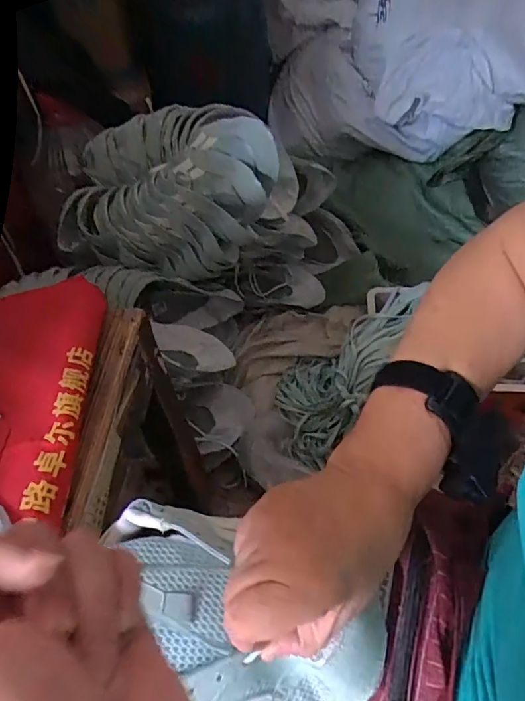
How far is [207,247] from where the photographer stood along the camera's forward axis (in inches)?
31.20

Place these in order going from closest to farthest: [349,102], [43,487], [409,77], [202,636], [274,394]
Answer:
[202,636] < [43,487] < [274,394] < [409,77] < [349,102]

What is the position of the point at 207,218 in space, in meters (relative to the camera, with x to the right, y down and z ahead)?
(-0.086, -0.206, 0.759)

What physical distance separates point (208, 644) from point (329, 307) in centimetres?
77.9

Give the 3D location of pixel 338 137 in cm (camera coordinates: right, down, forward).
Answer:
(18.6, -52.0, 119.3)

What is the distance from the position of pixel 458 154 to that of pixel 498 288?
0.94 metres

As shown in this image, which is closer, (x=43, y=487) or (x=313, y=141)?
(x=43, y=487)

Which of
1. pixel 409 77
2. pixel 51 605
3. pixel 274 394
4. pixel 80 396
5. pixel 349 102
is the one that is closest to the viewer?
pixel 51 605

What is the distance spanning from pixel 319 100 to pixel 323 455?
89.1 cm

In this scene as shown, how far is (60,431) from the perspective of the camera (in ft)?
1.21

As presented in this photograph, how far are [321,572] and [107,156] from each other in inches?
34.32

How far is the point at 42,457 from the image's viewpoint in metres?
0.35

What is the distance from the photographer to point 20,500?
0.33m

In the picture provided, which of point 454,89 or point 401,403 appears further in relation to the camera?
point 454,89

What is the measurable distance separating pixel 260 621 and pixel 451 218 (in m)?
1.14

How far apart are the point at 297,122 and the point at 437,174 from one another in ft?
1.22

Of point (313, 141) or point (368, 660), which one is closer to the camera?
point (368, 660)

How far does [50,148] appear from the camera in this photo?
3.203 feet

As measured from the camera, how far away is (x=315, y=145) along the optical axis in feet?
4.09

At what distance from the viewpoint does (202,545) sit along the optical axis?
31.6cm

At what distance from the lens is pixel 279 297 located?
1.02 meters

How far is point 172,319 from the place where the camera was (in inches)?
35.77

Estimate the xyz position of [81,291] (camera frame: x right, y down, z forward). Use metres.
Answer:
(-0.186, -0.061, 0.502)
